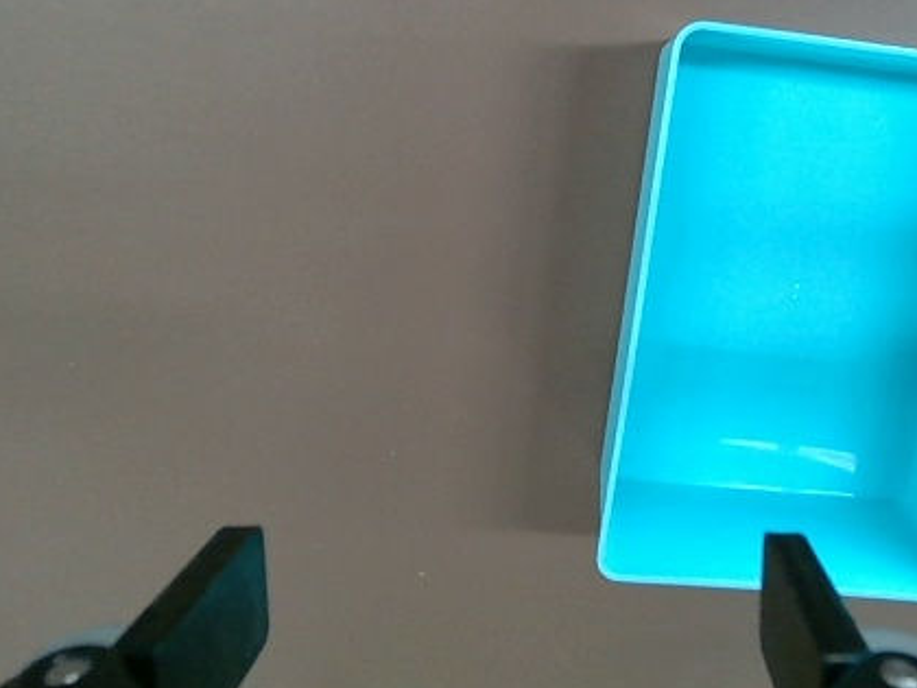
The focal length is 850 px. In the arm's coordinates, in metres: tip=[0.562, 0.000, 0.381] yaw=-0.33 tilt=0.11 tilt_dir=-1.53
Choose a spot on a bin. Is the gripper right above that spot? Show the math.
Bin: at (815, 285)
Spot straight below the gripper: (528, 206)
Offset right in the picture ~ 0.186 m
Offset up in the picture ~ -0.056 m
Picture right, in the arm's axes = (cos(yaw), sin(yaw)) = (cos(-0.33), sin(-0.33)) = (0.946, -0.324)
Picture up, in the arm's axes = (-sin(yaw), cos(yaw)) = (0.324, 0.946)
Move = offset right * picture right + offset up * picture up = 0.186 * (0.946, -0.324) + (-0.056) * (0.324, 0.946) = (0.158, -0.113) m
Target = tip + move = (0.562, 0.000) + (0.158, -0.113) = (0.720, -0.113) m
Distance to move = sqrt(0.158**2 + (-0.113)**2) = 0.194 m
Lined up (within 0.02 m)? 0.194 >= 0.02, so no
